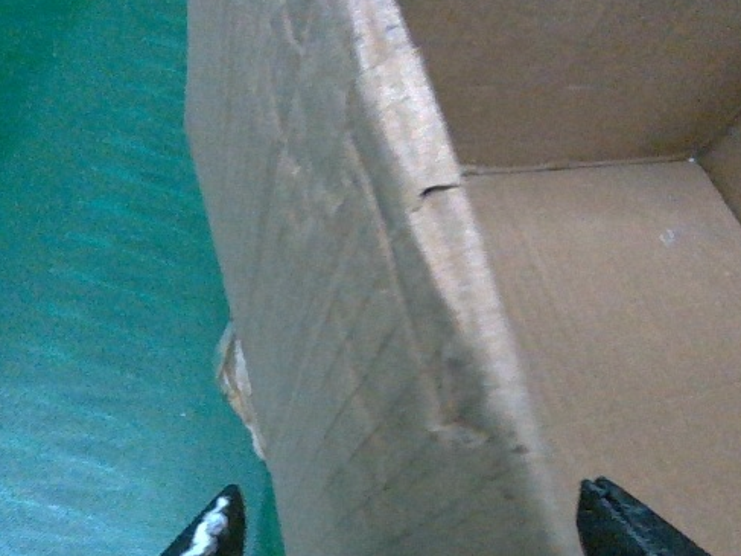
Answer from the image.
Q: Would the green conveyor at x=50, y=428 be cut away before the middle if you cropped the photo bit by bit from its left side?
A: yes
Q: If you covered the right half of this photo with your hand, would most of the green conveyor at x=50, y=428 still be visible?
A: yes
Q: Looking at a transparency of this image from its reverse side, is the cardboard box at x=524, y=223 to the left or right?
A: left
Q: Suppose you trimmed away the left half of the picture. Would most of the cardboard box at x=524, y=223 remain?
A: yes
